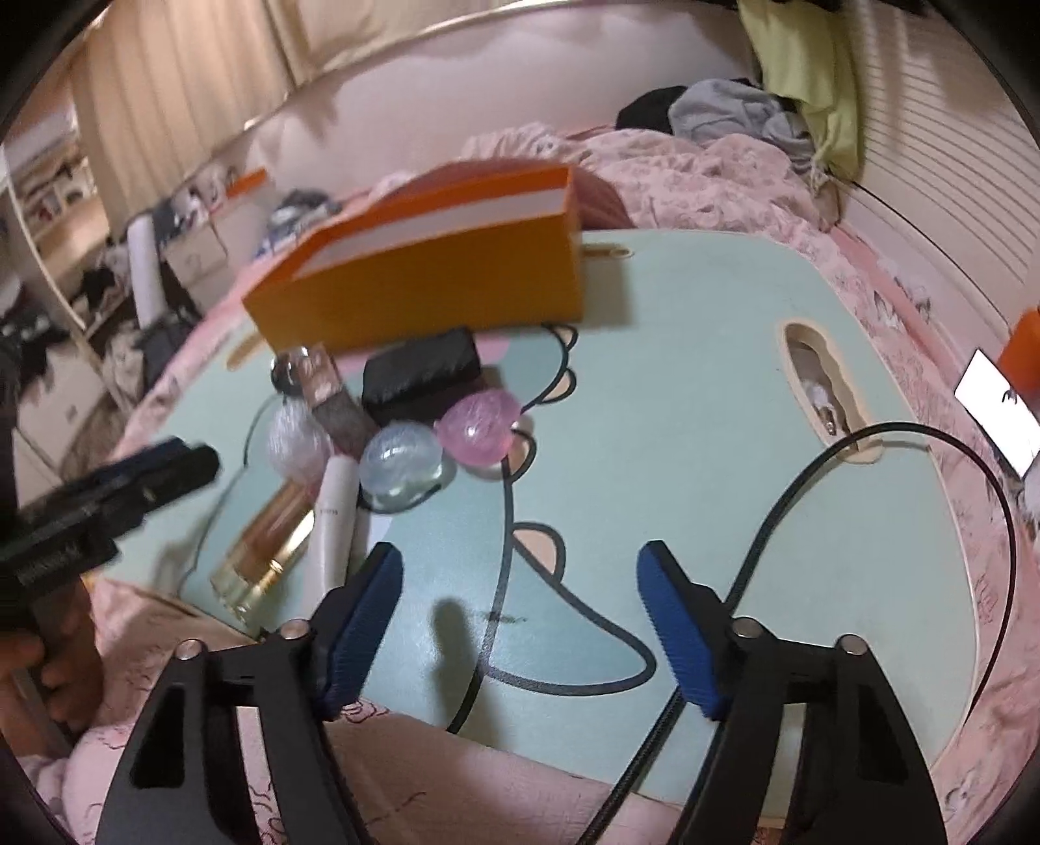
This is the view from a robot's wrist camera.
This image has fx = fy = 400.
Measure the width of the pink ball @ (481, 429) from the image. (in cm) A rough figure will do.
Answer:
4
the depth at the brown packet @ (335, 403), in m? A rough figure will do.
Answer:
0.16
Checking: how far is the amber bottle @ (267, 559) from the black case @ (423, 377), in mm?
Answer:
109
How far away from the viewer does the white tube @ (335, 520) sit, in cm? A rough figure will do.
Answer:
15
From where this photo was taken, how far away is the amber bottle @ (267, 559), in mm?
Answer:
146
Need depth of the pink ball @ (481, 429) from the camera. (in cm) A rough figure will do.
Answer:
17
